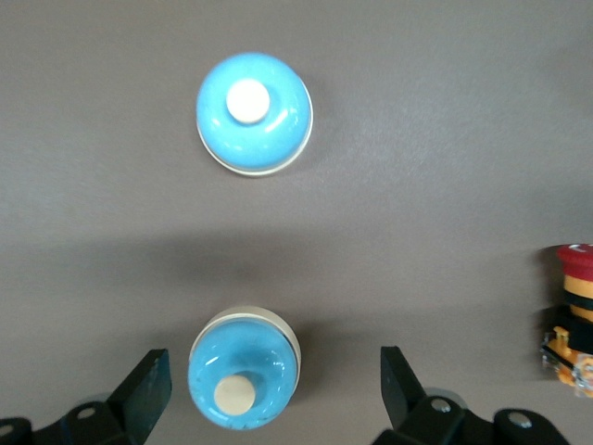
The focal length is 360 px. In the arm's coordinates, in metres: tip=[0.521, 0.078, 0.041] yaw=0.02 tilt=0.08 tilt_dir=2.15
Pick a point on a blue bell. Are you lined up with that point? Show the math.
Blue bell: at (244, 368)
Spot straight below the gripper: (280, 330)
Offset right in the image ≈ -0.017 m
Offset up in the image ≈ -0.014 m
Image right, in the arm's axes = (cos(yaw), sin(yaw)) = (cos(0.02), sin(0.02)) = (1.000, 0.020)
Image up, in the arm's axes = (-sin(yaw), cos(yaw)) = (-0.020, 1.000)
Move = offset right × image right + offset up × image up = -0.017 × (1.000, 0.020) + (-0.014) × (-0.020, 1.000) = (-0.017, -0.014) m
Target = tip + move = (0.521, 0.078) + (-0.017, -0.014) = (0.504, 0.064) m
Length of the move = √((-0.017)² + (-0.014)²) = 0.022 m
Lined up (within 0.02 m)? 0.022 ≥ 0.02, so no
